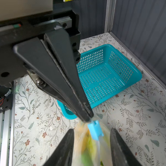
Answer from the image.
what sideways move puts the gripper in line with the teal basket at (136, 72)?
0.195 metres right.
How far in front of the end effector tip, along its axis, is the teal basket at (136, 72)?
0.316 metres.
